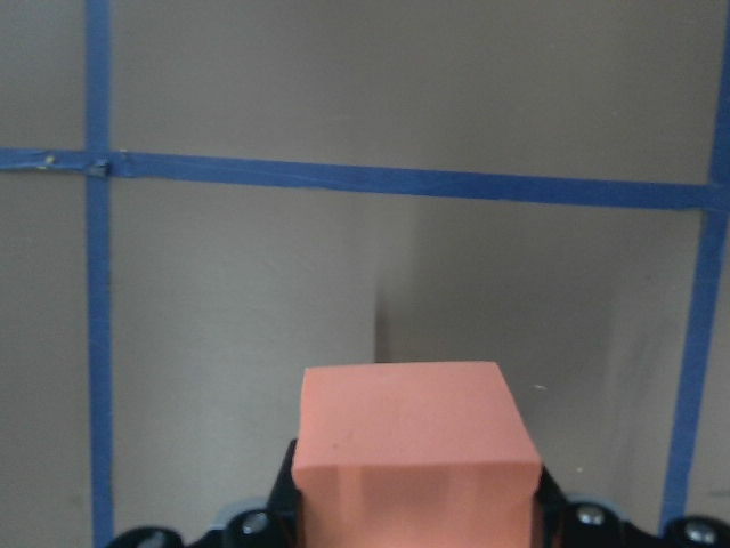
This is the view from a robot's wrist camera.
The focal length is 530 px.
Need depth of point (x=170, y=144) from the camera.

Maybe 21.2 centimetres.

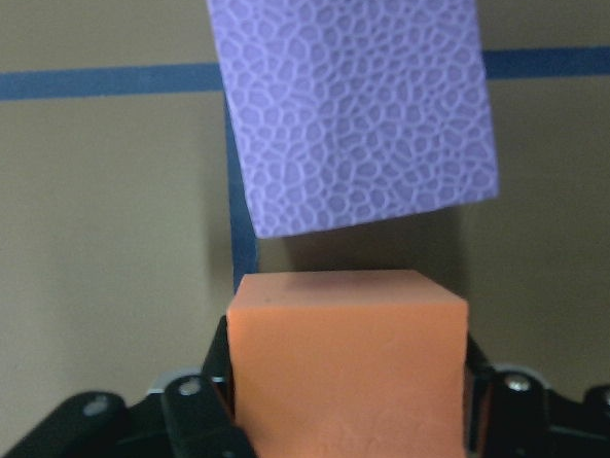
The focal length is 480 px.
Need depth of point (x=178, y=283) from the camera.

Maybe 18.5 centimetres.

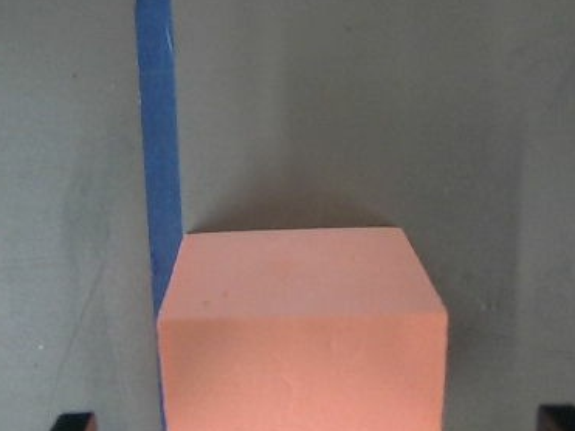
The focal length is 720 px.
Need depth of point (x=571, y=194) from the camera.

Maybe 20.4 centimetres.

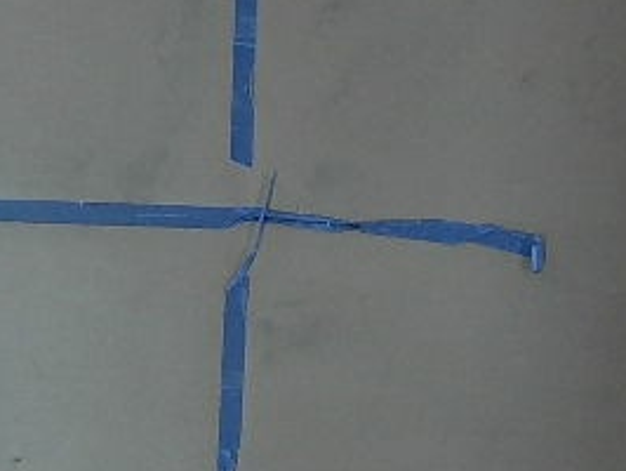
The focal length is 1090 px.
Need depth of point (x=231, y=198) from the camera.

Maybe 48.2 centimetres.

